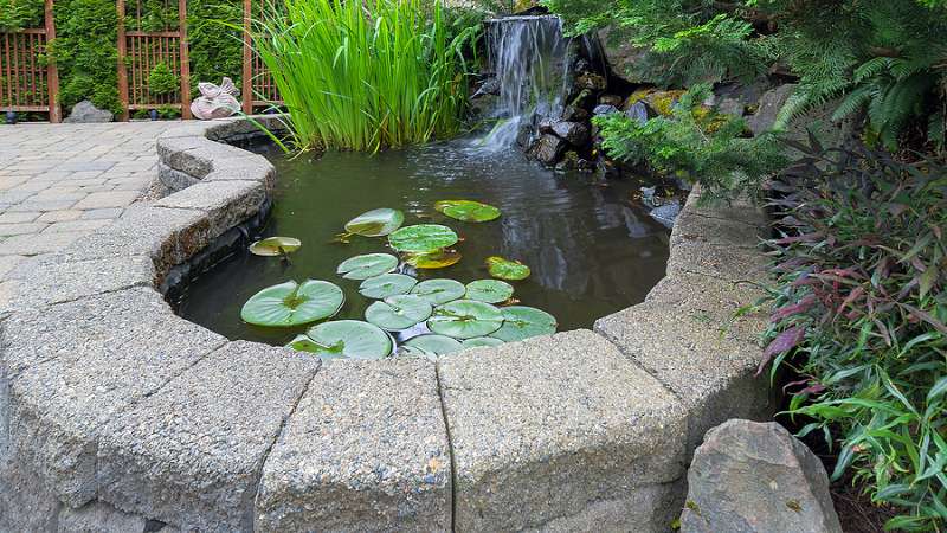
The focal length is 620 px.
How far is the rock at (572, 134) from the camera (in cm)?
390.4
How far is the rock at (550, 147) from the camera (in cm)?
390.4
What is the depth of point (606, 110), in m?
4.125
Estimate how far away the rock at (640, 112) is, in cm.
377.1
